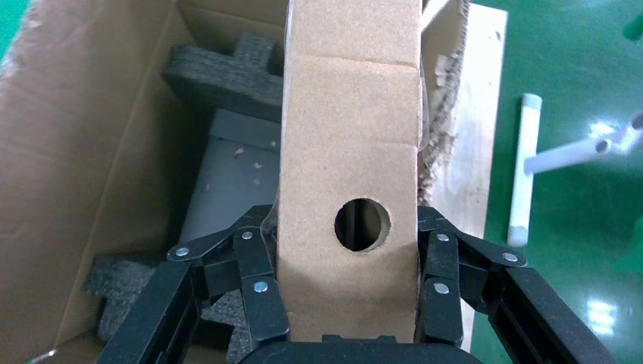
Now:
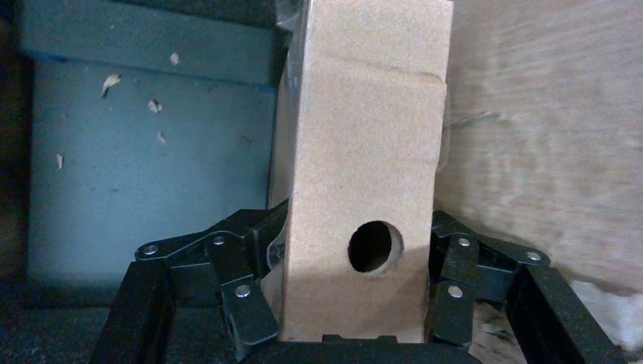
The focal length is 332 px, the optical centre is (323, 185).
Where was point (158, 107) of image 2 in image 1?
[259, 165]
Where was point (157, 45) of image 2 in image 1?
[265, 136]
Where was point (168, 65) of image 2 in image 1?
[269, 146]
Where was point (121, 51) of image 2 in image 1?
[249, 138]
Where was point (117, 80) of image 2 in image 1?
[242, 150]
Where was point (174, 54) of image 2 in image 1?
[272, 142]
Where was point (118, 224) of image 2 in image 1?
[226, 223]
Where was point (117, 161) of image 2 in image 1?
[233, 190]
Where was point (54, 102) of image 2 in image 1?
[212, 158]
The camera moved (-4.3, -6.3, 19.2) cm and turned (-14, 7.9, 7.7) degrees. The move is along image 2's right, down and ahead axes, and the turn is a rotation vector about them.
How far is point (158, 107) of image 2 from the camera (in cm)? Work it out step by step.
Same point in image 1: (259, 165)
Lens distortion: small
With the camera's turn undone = (259, 165) rotated by (14, -7.9, -7.7) degrees = (198, 91)
Shift in x = 198 − 158 = 40 px
Pixels from centre = 198 − 323 = -125 px
Depth = (focal length × move right − pixels from centre × move ahead) / shift = (332 × (-4.3) − (-125) × 19.2) / 40 = (-1427.6 − (-2400)) / 40 = 972.4 / 40 = 24.3 cm
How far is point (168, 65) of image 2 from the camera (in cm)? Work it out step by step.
Same point in image 1: (269, 146)
Lens distortion: small
With the camera's turn undone = (269, 146) rotated by (14, -7.9, -7.7) degrees = (205, 69)
Shift in x = 205 − 168 = 37 px
Pixels from centre = 205 − 323 = -118 px
Depth = (focal length × move right − pixels from centre × move ahead) / shift = (332 × (-4.3) − (-118) × 19.2) / 37 = (-1427.6 − (-2265.6)) / 37 = 838 / 37 = 22.6 cm
